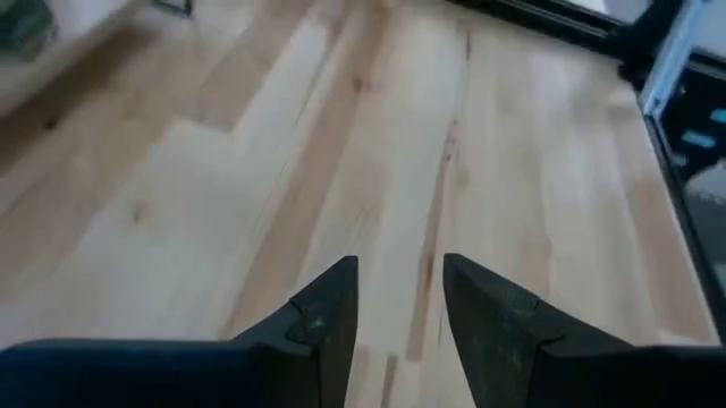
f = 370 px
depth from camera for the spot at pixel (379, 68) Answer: ~372 millimetres.
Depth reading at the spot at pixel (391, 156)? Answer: ~309 millimetres.
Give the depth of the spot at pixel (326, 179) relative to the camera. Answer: ~282 millimetres.
